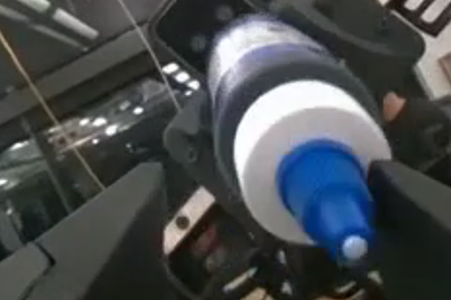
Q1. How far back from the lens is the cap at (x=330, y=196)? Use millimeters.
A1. 95 mm, roughly.

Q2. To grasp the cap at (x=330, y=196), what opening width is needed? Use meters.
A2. Probably around 0.012 m.

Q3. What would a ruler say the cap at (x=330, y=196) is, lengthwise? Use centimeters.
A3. Estimated 2.0 cm.

